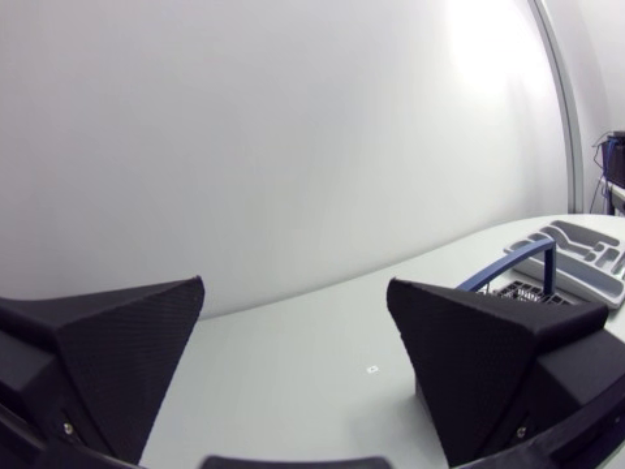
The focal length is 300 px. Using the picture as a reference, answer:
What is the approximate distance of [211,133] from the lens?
67.7 cm

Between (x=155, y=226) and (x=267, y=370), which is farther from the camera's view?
(x=155, y=226)

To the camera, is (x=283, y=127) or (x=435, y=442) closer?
(x=435, y=442)

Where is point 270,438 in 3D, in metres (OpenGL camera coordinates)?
(-0.057, -0.307, -0.363)

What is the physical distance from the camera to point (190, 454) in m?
0.333

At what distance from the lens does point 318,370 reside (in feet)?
1.646

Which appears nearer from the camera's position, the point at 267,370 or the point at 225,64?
the point at 267,370

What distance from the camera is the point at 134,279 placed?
2.334 feet

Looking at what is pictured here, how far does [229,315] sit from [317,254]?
0.296m

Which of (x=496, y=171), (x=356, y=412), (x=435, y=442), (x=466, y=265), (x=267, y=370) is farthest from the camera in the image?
(x=496, y=171)

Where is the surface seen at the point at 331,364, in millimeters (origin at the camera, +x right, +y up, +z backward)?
(37, -242, -513)

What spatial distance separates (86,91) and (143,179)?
0.320 meters

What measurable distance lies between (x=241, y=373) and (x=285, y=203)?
1.419ft

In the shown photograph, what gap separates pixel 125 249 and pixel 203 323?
0.297 meters

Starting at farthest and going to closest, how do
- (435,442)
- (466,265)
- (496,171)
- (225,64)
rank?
(496,171)
(466,265)
(225,64)
(435,442)

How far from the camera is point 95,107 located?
57.9 centimetres

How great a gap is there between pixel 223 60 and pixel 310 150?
1.099 ft

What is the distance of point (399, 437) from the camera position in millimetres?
322

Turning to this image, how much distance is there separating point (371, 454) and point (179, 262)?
2.120 ft

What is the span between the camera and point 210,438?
1.206 feet

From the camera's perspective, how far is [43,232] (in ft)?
1.992

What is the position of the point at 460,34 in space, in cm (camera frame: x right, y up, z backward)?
(53.8, 68.7, -76.9)

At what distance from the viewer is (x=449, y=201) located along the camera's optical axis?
0.888m
